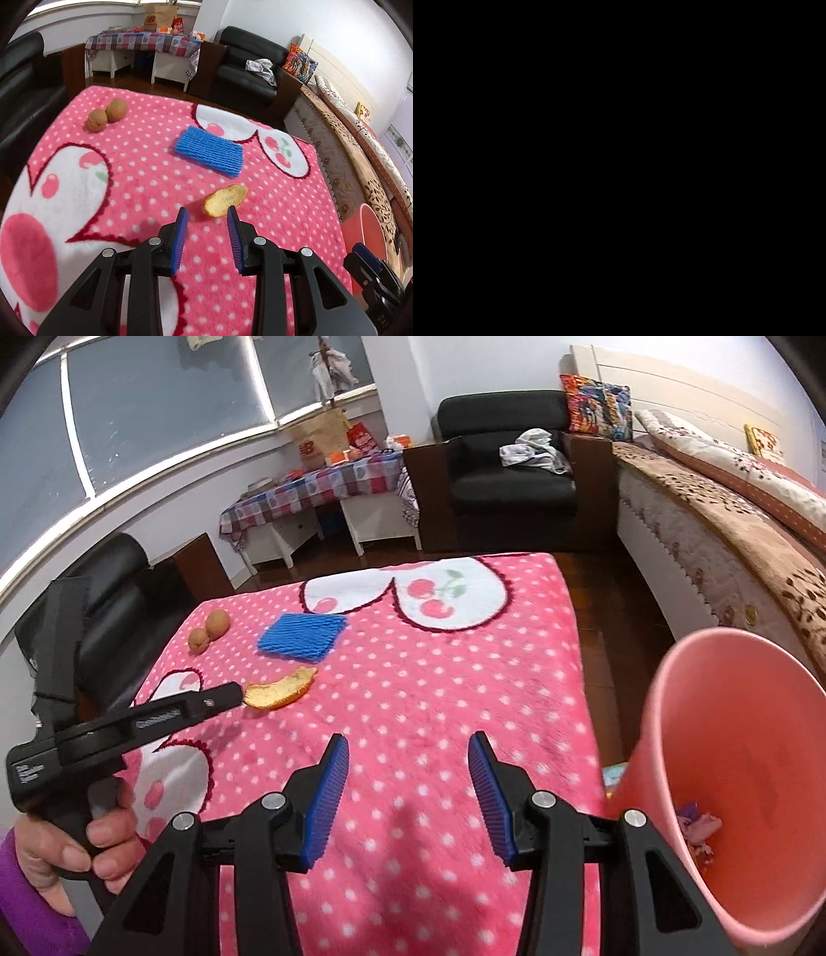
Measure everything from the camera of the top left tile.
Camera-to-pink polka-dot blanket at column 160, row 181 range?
6.8 in.
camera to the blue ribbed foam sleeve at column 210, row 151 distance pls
8.2 in.
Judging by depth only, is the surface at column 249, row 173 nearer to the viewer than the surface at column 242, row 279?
No.
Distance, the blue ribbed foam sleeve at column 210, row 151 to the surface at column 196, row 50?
49.4 in.
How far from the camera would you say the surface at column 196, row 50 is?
40.4 in.
